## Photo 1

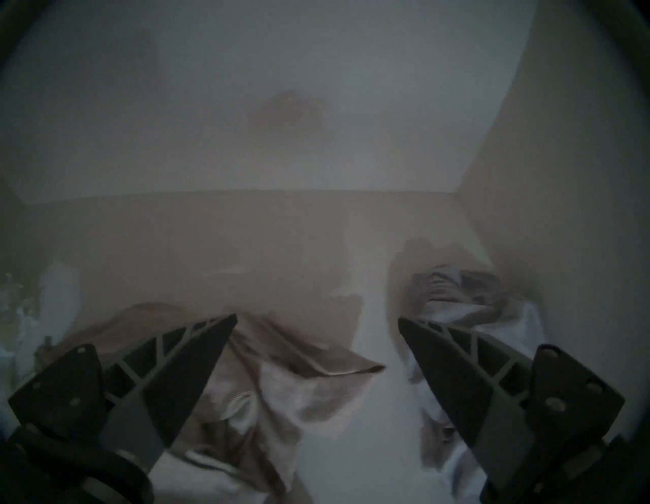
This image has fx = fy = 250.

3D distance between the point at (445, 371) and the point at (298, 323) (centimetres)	23.7
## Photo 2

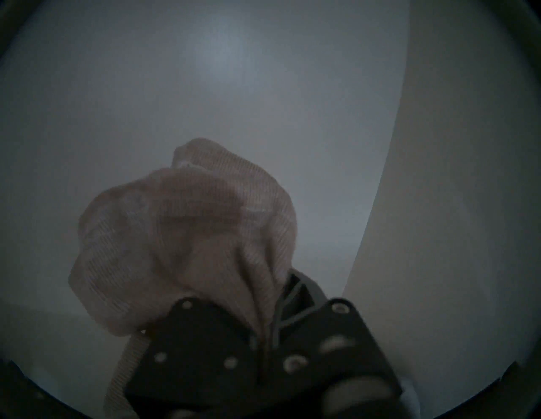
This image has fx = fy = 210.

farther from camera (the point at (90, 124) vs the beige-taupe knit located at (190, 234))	point at (90, 124)
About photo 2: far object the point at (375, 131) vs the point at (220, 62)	point at (375, 131)
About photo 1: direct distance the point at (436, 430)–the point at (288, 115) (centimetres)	42.4
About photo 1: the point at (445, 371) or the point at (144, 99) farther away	point at (144, 99)
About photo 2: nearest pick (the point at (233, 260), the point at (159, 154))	point at (233, 260)
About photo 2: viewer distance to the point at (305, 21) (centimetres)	25.7
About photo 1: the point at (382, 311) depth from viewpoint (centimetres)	31.6
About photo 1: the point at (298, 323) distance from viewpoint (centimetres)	29.8
